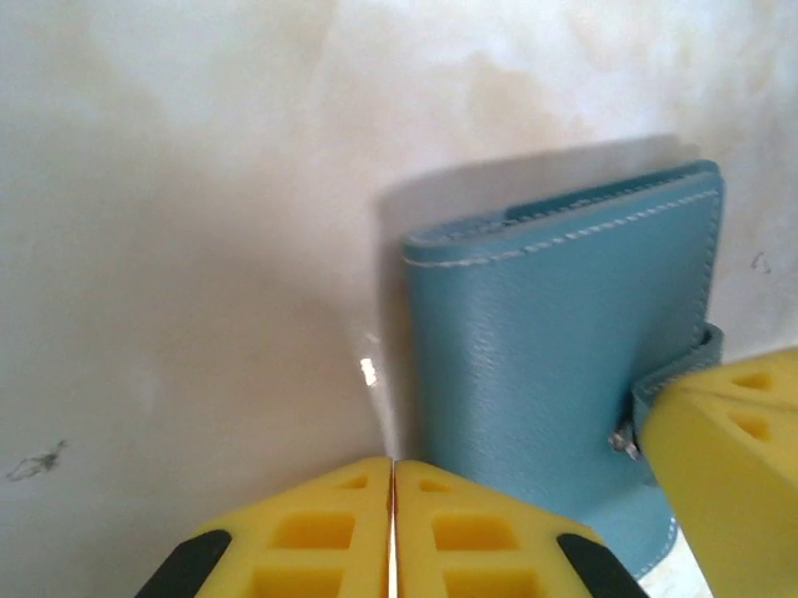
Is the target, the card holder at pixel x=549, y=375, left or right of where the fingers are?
right
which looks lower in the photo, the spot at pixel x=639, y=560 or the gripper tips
the spot at pixel x=639, y=560
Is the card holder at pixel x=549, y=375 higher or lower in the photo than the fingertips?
higher
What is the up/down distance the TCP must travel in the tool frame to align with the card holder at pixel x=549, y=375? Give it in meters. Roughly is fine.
0.02 m up
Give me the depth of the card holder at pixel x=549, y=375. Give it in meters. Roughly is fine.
about 0.09 m
